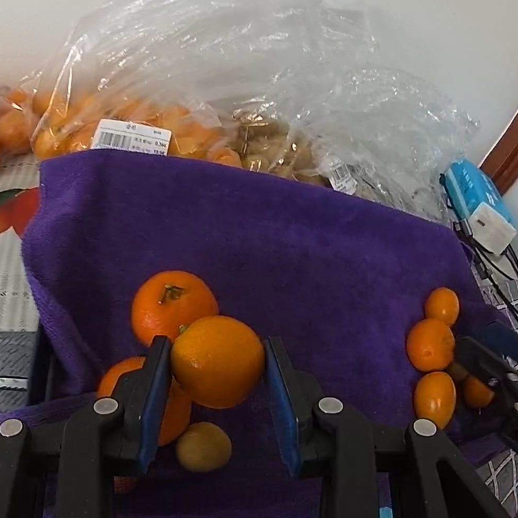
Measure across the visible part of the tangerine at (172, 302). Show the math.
Real span: about 4.0 cm
Edges: (131, 327), (205, 283)
Span in pixels = sqrt((205 - 131)^2 + (327 - 283)^2) = 86 px
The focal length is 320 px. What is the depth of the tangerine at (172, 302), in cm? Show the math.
Depth = focal length * real span / span in pixels = 320 * 4.0 / 86 = 14.9 cm
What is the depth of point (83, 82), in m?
0.201
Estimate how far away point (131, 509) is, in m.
0.106
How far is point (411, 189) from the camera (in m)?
0.324
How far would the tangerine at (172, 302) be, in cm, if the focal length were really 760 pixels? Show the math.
Depth = focal length * real span / span in pixels = 760 * 4.0 / 86 = 35.3 cm
